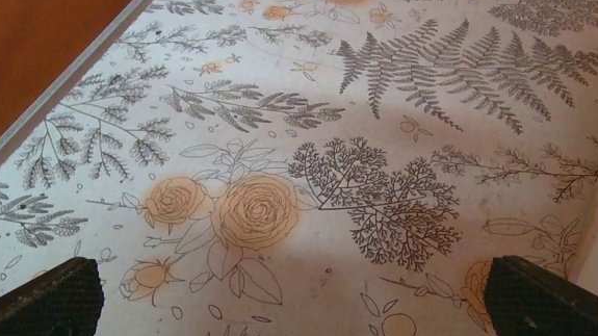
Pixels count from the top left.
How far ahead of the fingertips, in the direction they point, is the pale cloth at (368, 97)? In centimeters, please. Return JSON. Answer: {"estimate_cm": 14.6}
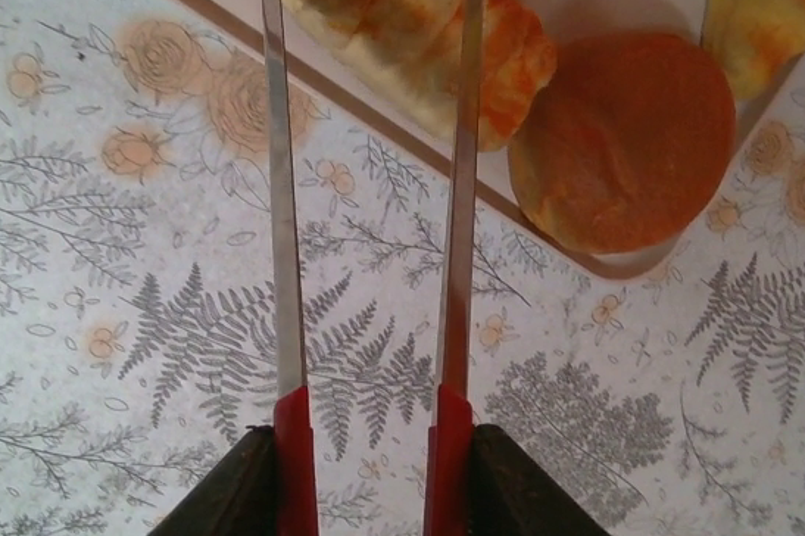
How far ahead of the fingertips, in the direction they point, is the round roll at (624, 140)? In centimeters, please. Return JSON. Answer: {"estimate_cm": 14.3}
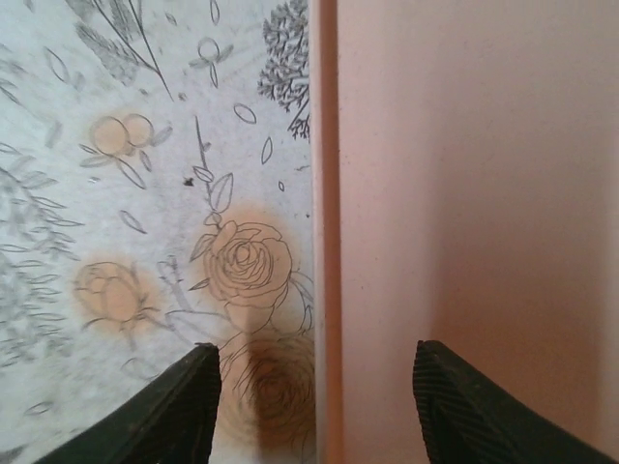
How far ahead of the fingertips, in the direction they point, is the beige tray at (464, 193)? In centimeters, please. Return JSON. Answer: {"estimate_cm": 4.3}
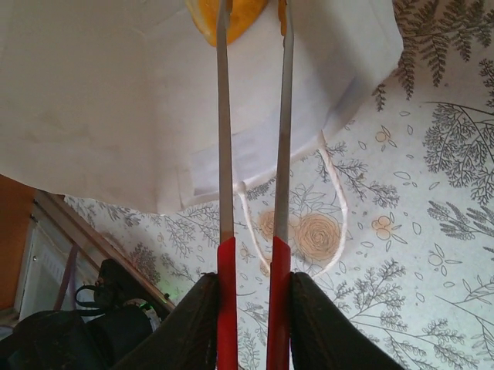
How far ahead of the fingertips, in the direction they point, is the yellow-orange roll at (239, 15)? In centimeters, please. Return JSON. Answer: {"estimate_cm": 19.6}
